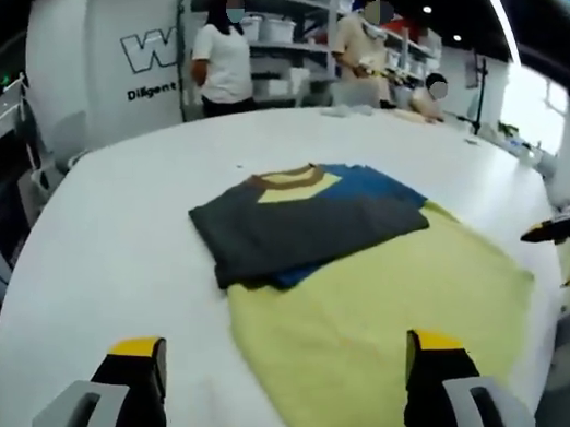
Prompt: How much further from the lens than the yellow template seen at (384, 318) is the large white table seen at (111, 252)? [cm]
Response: 6.0 centimeters.

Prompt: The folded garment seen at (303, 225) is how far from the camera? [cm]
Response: 27.2 centimeters.

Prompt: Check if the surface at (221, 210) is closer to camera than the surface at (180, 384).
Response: No.

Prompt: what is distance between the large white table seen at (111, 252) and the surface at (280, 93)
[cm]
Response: 234.5 centimeters.

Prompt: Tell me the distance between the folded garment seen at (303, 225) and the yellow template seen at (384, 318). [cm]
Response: 14.1 centimeters.

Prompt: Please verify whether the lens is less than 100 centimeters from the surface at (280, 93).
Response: No.

